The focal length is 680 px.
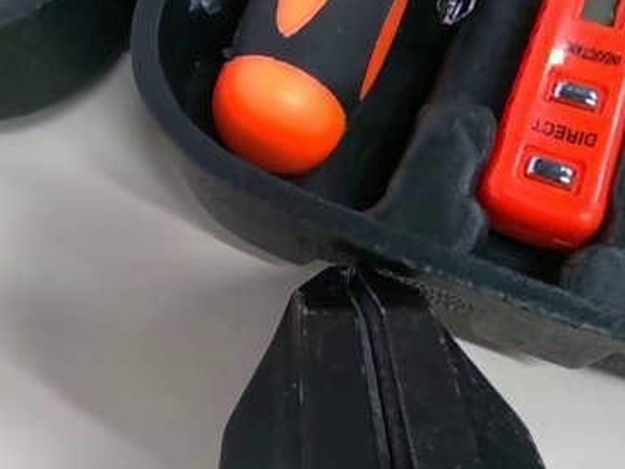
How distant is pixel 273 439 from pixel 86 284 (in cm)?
5.9

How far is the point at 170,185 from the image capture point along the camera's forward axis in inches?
4.60

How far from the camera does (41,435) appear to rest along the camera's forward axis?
3.95 inches

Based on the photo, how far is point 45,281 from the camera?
0.358ft

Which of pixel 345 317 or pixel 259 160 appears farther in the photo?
pixel 259 160

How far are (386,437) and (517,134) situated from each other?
5.7 cm

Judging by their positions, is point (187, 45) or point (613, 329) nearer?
point (613, 329)

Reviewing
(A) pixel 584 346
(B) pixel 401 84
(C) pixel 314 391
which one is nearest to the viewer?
(C) pixel 314 391

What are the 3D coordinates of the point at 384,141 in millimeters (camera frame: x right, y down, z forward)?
(11, -15, 110)

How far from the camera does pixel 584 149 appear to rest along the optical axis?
0.100 meters

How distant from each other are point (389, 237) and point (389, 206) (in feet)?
0.033

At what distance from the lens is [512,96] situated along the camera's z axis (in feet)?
0.341

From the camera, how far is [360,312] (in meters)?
0.078

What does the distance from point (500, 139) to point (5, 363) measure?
8.3 centimetres

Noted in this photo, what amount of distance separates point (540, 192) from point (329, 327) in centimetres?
4.2

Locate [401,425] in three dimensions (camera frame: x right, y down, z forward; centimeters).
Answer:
(0.8, 1.8, 6.2)

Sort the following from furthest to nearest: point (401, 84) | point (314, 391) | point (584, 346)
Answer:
point (401, 84), point (584, 346), point (314, 391)

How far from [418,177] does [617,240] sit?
1.14 inches

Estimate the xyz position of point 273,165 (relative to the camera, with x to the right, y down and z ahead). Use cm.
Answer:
(-0.6, -1.0, 10.3)

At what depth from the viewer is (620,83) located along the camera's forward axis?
10.4cm

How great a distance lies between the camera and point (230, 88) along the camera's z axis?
0.101 metres

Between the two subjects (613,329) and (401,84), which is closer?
(613,329)

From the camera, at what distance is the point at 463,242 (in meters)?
0.094
